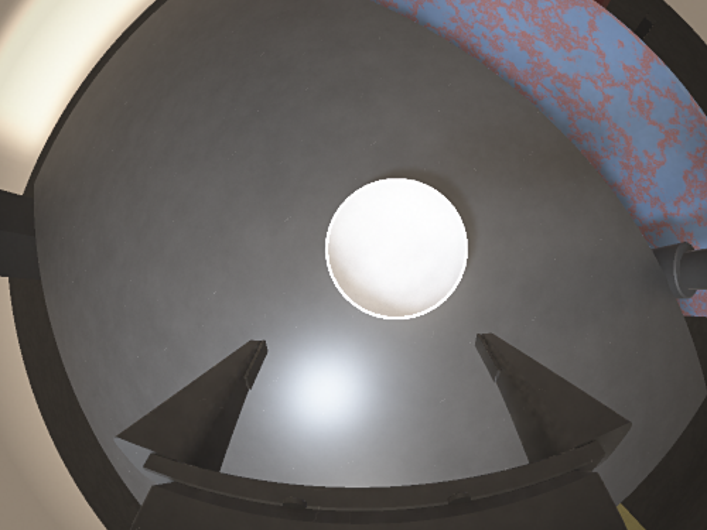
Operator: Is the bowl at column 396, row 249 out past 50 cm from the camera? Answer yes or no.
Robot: no
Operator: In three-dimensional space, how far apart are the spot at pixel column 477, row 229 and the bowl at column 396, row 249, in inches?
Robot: 4.0 in
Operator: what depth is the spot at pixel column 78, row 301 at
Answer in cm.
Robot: 46.8 cm
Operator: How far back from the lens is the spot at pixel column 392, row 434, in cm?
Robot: 32.1 cm
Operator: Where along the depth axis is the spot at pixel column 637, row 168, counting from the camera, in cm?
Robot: 36.4 cm
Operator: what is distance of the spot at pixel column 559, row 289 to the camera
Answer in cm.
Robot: 29.7 cm
